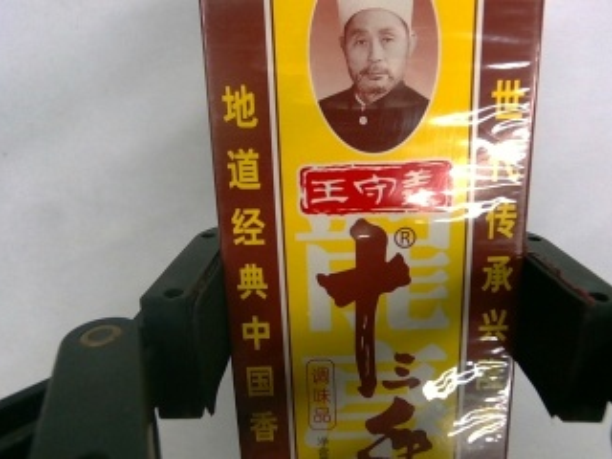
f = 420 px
### Given 4 centimeters, is the spot at (371, 345) nearer the camera than that?
No.

### Given 3.7 centimeters, is the spot at (435, 146) nearer the camera than that?
No.

### Given 3.6 centimeters, is the spot at (268, 240) nearer the camera than that?
No.

### Given 3.1 centimeters, is the spot at (262, 142) nearer the camera than that?
No.

### Given 13 centimeters, is the spot at (312, 425) nearer the camera than that?
Yes.

